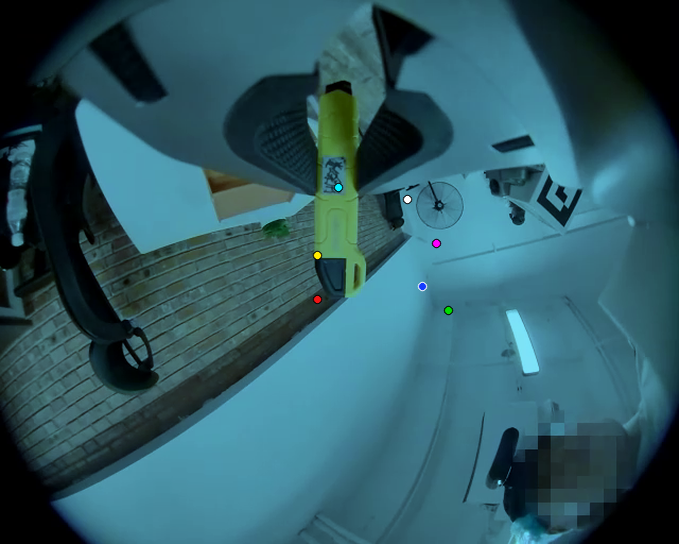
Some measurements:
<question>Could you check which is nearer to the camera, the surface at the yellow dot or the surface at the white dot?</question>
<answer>Looks like the surface at the yellow dot.</answer>
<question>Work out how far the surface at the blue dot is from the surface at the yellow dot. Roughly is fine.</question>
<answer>That's roughly 326 cm.</answer>
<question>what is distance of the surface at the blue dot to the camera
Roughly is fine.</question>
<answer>288 cm, roughly.</answer>
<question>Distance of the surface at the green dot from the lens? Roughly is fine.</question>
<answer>Depth: 308 cm.</answer>
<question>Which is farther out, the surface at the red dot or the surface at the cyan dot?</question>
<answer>It's the surface at the red dot.</answer>
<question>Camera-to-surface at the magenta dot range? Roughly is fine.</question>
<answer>Around 289 cm.</answer>
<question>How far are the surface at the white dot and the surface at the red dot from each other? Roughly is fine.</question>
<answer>Just about 281 cm.</answer>
